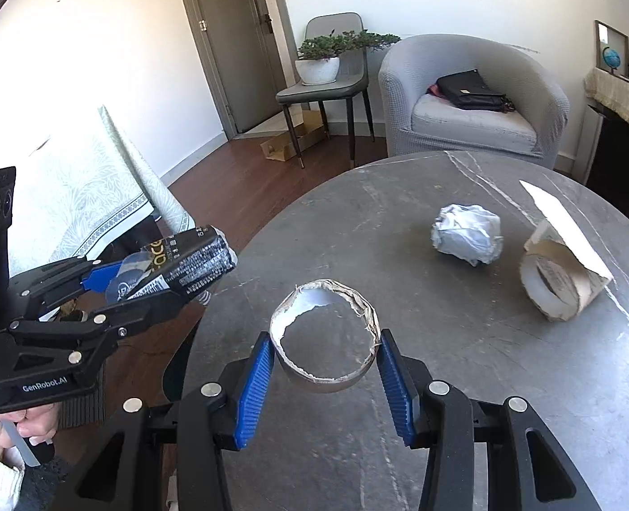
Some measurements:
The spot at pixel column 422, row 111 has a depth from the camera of 846 mm.
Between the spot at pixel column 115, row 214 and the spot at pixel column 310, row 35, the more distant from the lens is the spot at pixel column 310, row 35.
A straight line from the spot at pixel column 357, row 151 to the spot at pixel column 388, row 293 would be 1458 mm long.
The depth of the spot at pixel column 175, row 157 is 1826 mm.
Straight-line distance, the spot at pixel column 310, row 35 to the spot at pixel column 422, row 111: 927 mm.
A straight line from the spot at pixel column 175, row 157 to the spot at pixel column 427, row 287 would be 2158 mm long.
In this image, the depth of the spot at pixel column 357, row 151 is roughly 1482 mm.
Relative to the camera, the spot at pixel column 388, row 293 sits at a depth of 177 mm.
